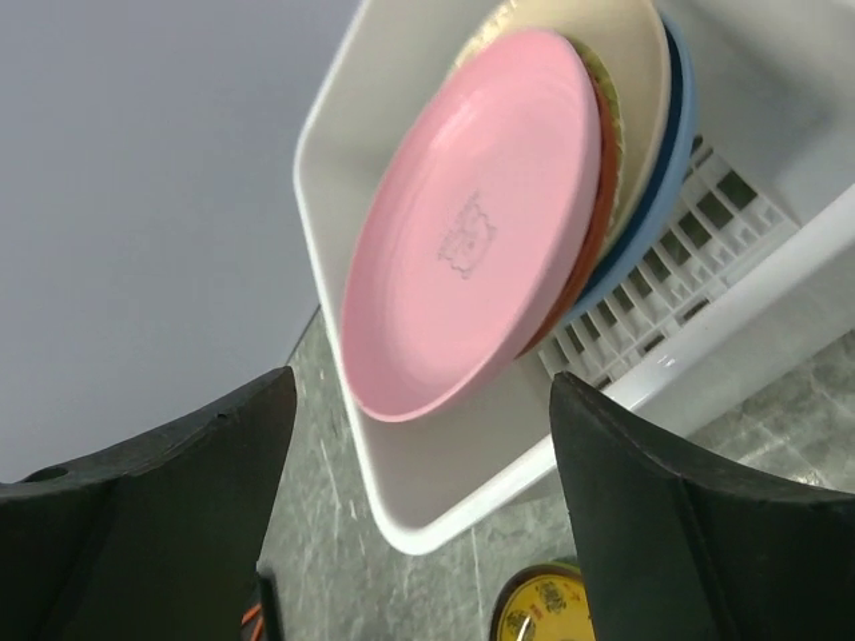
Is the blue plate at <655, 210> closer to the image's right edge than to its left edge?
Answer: yes
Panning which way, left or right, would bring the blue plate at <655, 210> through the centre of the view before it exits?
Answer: right
